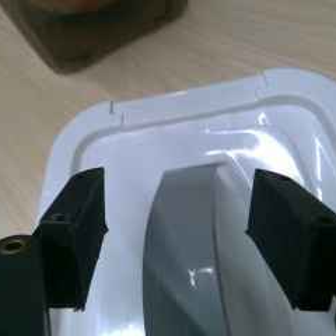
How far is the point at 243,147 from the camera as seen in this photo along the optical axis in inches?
6.47

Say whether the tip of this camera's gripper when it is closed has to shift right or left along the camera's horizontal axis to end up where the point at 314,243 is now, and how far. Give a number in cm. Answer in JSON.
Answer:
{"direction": "right", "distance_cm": 3.1}

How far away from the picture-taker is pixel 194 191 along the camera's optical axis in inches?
4.83

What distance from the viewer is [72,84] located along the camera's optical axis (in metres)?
0.223

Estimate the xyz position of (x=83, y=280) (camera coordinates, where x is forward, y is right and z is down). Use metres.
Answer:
(0.073, -0.021, 0.027)

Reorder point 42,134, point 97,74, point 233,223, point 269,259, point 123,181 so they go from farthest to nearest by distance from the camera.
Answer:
point 97,74
point 42,134
point 123,181
point 233,223
point 269,259

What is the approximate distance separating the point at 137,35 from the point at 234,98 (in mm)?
104

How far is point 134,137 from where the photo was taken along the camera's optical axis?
17.2cm

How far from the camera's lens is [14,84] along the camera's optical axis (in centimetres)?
23.6

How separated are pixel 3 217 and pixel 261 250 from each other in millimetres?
146

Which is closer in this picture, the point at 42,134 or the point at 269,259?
the point at 269,259

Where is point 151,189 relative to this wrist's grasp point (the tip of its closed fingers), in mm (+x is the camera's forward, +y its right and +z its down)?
(39, -10, 4)

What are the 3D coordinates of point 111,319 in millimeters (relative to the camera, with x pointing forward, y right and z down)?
(125, -24, 63)

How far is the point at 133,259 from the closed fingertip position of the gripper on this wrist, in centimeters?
4.5

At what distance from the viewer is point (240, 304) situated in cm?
12.5

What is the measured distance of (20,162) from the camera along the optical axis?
191mm

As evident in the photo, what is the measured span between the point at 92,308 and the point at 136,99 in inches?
4.69

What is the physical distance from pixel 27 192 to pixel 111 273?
3.12 inches

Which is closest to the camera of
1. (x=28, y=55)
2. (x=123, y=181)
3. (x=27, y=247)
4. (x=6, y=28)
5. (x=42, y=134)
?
(x=27, y=247)

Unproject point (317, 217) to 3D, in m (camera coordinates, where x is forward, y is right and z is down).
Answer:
(0.073, 0.034, 0.012)

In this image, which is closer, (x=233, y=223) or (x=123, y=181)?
(x=233, y=223)

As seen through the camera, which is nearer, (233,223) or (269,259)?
(269,259)

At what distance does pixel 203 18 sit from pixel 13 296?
0.236 meters

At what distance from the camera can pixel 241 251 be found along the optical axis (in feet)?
0.423

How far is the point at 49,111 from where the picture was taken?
0.212m

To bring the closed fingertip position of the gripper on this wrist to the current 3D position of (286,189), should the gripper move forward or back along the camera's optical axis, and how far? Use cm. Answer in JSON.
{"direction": "back", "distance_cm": 2.7}

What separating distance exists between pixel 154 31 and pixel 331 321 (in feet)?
0.714
